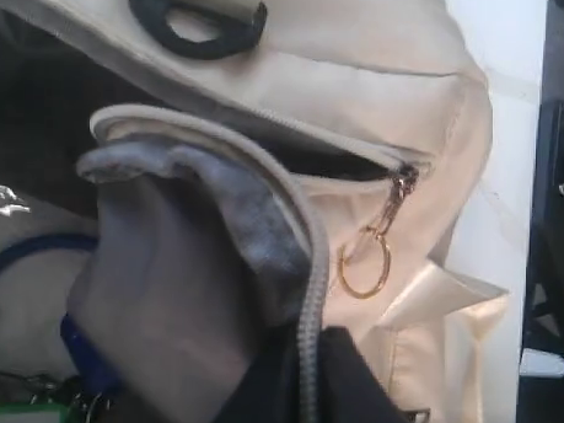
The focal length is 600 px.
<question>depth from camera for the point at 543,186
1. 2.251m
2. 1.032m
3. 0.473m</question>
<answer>3</answer>
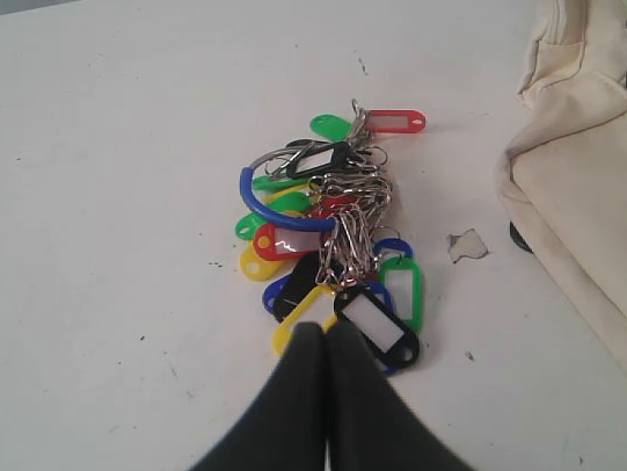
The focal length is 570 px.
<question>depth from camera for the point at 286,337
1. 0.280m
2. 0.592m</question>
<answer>1</answer>
